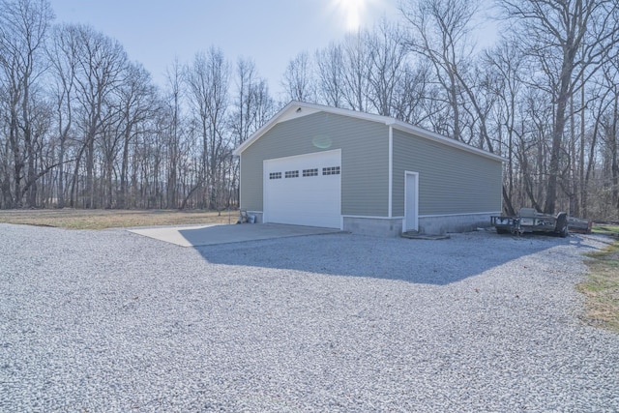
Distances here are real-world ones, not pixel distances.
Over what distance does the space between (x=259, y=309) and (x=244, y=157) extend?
12.5 m

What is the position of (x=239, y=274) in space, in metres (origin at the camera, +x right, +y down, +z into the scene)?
(-1.12, 1.08, 5.39)

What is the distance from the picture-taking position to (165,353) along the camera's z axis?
8.68 feet

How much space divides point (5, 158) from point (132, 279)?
3001cm

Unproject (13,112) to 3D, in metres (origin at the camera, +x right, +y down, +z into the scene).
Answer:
(-22.09, -6.99, 25.17)

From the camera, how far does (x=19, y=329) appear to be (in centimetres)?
308

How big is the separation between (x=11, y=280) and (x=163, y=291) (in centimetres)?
235

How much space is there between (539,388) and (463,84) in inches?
899

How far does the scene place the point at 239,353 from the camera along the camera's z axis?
2.67 metres

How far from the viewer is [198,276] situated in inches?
206

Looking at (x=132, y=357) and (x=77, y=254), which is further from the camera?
(x=77, y=254)

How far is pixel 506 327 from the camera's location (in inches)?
130

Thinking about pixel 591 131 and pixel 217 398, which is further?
pixel 591 131

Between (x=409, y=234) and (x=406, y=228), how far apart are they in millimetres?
270

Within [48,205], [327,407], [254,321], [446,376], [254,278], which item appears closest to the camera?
[327,407]

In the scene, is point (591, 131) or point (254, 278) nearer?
point (254, 278)

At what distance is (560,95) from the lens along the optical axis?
17438 mm

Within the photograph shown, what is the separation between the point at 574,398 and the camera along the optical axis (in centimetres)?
208

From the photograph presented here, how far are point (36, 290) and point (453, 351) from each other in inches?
195

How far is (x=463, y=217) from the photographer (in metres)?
13.5

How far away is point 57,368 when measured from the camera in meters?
2.36

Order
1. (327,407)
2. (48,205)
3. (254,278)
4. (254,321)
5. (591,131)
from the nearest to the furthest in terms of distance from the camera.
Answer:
(327,407), (254,321), (254,278), (591,131), (48,205)

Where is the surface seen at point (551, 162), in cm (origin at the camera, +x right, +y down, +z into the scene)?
(1324, -238, 1845)
